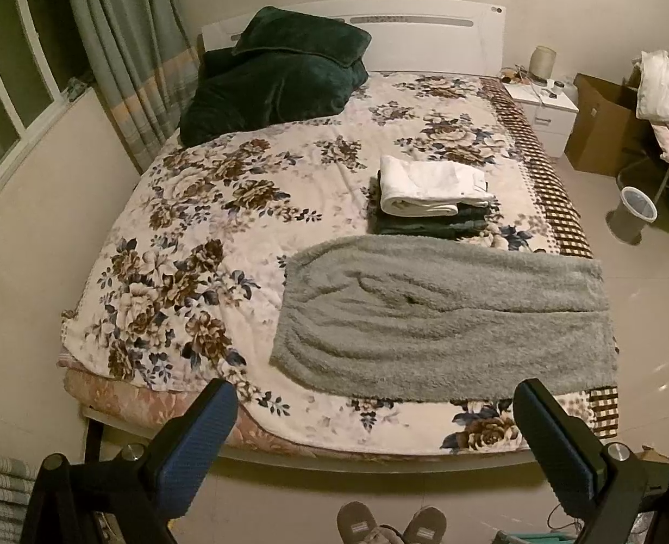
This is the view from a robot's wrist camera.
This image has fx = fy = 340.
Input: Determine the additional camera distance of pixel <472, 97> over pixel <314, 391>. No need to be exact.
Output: 752 millimetres
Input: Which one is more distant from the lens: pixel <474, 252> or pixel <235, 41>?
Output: pixel <235, 41>
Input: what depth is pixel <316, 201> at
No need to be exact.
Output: 1130 millimetres
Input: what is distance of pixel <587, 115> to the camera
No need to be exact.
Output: 1590 millimetres
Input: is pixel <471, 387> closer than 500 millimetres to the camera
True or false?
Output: false
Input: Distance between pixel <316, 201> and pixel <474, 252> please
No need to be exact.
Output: 561 millimetres
